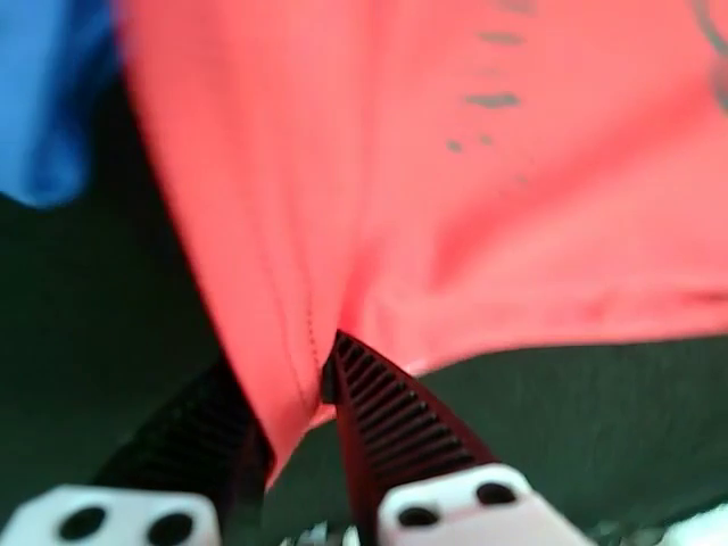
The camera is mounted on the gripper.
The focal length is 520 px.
Please verify whether the lens is less than 3in from the spot at x=61, y=247.
No
Please compute the straight-line distance between the spot at x=369, y=445 and the spot at x=61, y=247.
3.6in
Along the viewing direction, how far away is the spot at x=369, y=445?
3.5in
Could you figure out which of the spot at x=419, y=421 and the spot at x=680, y=457 is farther away?
The spot at x=680, y=457
